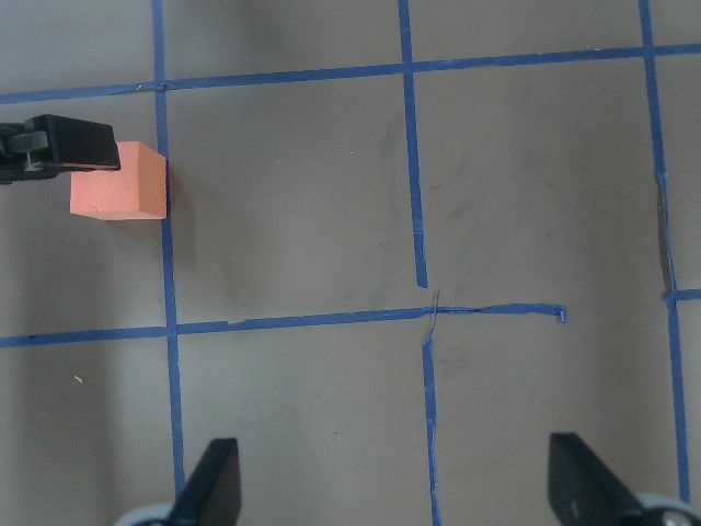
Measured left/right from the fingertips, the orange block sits 8.1 in left.
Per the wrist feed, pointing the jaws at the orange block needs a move up.
